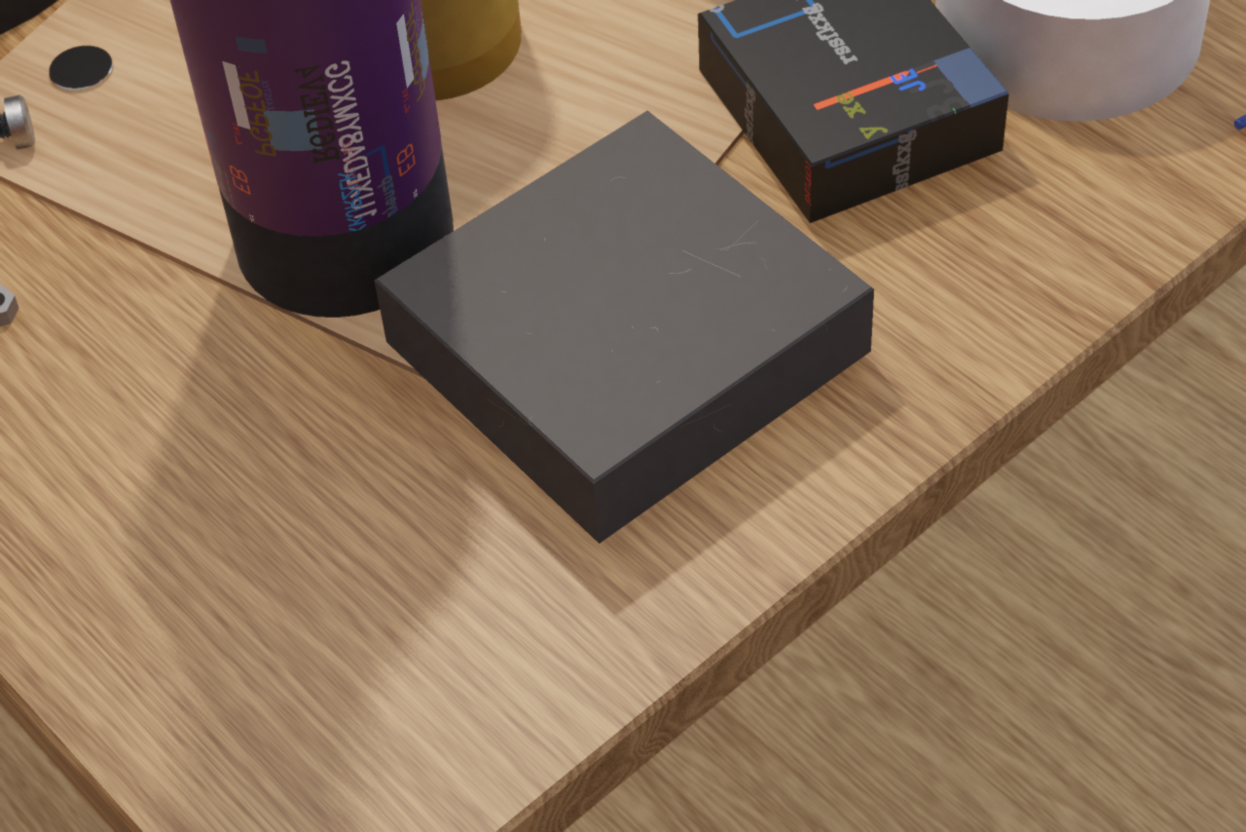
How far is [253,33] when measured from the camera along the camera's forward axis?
69.3cm

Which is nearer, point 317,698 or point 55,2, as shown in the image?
point 317,698

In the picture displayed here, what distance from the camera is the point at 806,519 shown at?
2.404ft

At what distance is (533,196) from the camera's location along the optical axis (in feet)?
2.55

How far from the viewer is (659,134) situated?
79.3cm

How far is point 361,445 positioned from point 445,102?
15.7 cm

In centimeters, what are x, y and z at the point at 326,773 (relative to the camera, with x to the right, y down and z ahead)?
(-8.6, 10.4, 68.4)

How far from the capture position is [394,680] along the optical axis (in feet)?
2.31

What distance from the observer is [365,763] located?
2.248 ft

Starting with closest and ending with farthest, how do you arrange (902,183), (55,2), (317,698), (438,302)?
1. (317,698)
2. (438,302)
3. (902,183)
4. (55,2)

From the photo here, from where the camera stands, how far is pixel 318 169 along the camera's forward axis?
73.7 cm

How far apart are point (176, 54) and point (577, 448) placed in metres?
0.27

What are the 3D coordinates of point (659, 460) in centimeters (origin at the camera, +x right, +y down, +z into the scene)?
(1.1, 1.4, 72.0)

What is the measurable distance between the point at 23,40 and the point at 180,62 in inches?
2.50

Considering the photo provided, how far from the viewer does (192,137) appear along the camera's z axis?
0.85m

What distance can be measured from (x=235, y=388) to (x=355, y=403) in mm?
42

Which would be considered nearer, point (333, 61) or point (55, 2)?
point (333, 61)

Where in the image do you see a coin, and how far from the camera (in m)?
[81,68], 0.873 m
